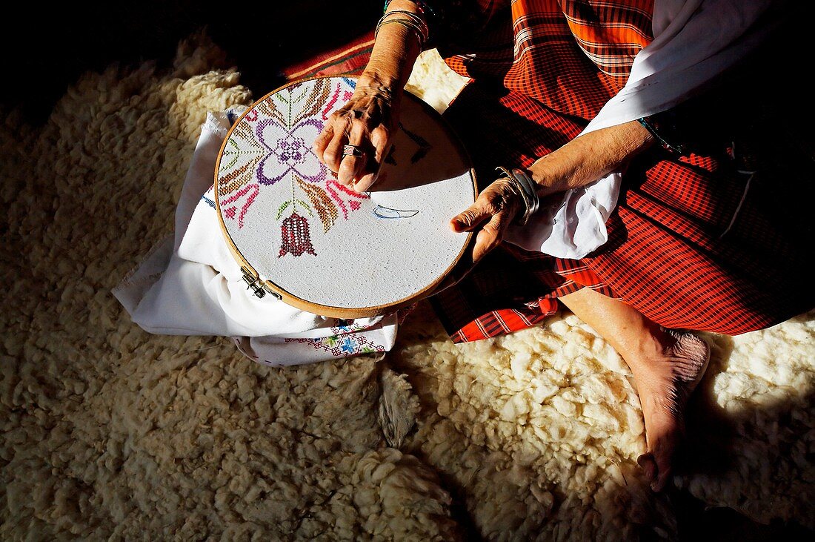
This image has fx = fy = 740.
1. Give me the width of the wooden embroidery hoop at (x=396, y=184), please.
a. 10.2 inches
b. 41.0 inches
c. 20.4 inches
a.
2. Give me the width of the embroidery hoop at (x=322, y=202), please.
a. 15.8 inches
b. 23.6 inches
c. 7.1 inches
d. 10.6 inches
d.
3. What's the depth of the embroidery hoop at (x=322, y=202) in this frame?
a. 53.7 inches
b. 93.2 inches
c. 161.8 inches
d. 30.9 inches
d.
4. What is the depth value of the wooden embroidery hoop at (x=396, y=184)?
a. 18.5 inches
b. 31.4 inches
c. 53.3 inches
b.
